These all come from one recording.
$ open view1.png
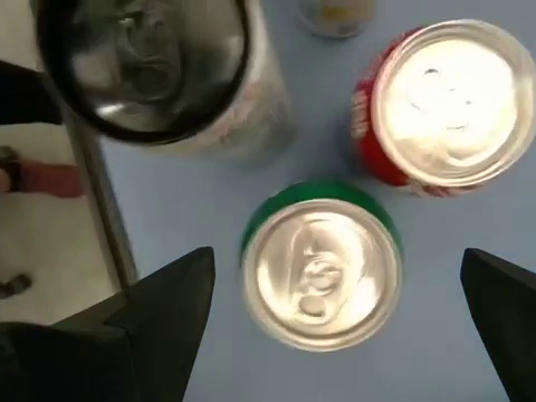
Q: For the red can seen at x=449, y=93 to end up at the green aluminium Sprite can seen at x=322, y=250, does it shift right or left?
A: Left
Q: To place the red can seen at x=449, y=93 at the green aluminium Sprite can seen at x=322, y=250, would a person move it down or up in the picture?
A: Down
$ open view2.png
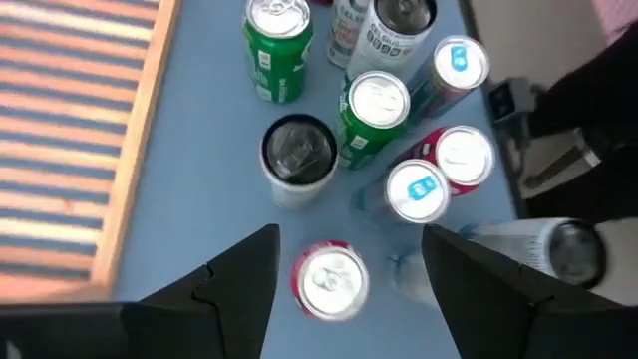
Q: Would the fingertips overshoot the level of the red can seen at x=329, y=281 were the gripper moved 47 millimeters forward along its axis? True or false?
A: False
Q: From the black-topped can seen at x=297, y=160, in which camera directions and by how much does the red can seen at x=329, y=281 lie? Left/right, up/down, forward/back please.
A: Right by 23 millimeters, down by 90 millimeters, forward by 11 millimeters
